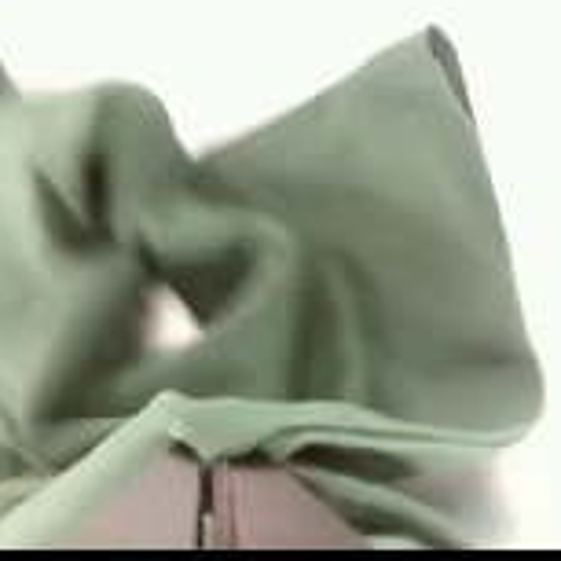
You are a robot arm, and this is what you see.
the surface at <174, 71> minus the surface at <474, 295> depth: 4.6cm
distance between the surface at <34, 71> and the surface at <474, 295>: 20.0cm
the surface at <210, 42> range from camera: 29.3cm
